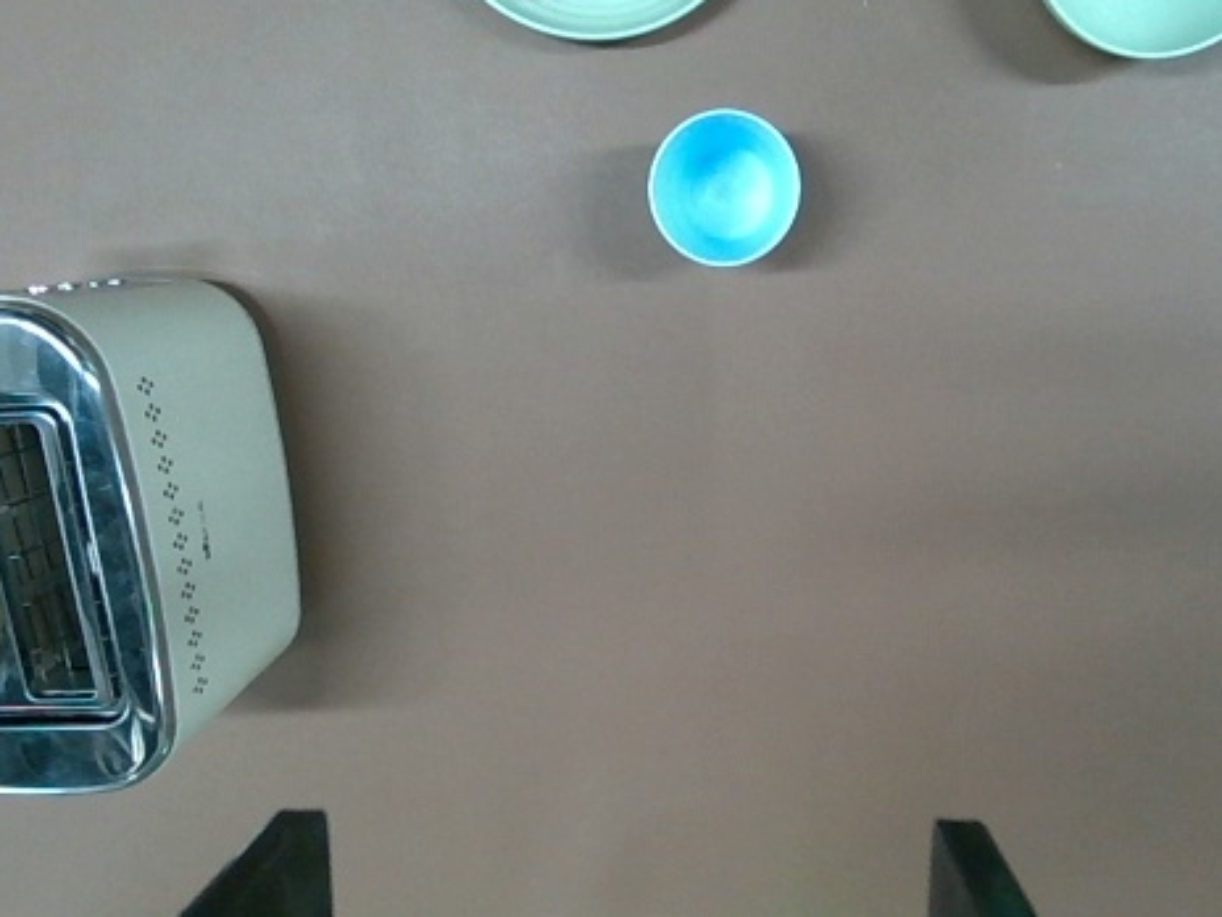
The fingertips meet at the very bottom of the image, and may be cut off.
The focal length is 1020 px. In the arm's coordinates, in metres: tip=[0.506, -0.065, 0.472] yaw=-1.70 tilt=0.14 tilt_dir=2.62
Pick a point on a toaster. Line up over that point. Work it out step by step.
Toaster: pixel (93, 417)
Spot straight below the gripper: (719, 422)
Offset right in the picture ~ -0.280 m
Offset up in the picture ~ 0.033 m
Picture right, in the arm's axes = (cos(yaw), sin(yaw)) = (cos(-1.70), sin(-1.70)) = (-0.129, -0.992)
Picture up, in the arm's axes = (-sin(yaw), cos(yaw)) = (0.992, -0.129)
Move = offset right * picture right + offset up * picture up = -0.280 * (-0.129, -0.992) + 0.033 * (0.992, -0.129) = (0.069, 0.274) m
Target = tip + move = (0.506, -0.065) + (0.069, 0.274) = (0.575, 0.209) m
Distance to move = sqrt(0.069**2 + 0.274**2) = 0.283 m
Lined up before the move (within 0.02 m)? 0.283 >= 0.02, so no
